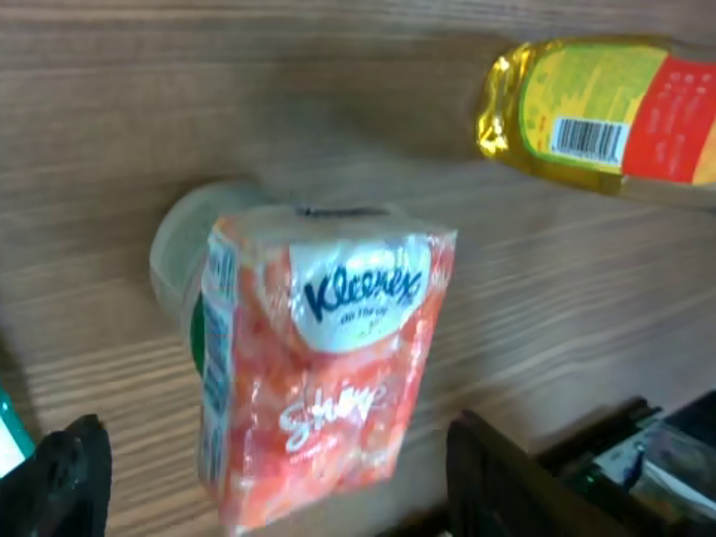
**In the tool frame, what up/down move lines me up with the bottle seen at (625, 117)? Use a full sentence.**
The up/down offset of the bottle seen at (625, 117) from the tool axis, in the gripper's frame, is 4.4 centimeters up.

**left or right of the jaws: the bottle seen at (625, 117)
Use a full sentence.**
Relative to the gripper, the bottle seen at (625, 117) is on the right.

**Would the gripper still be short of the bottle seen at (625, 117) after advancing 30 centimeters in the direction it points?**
No.

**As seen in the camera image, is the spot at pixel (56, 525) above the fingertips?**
No.

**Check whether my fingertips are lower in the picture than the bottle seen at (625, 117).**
Yes.

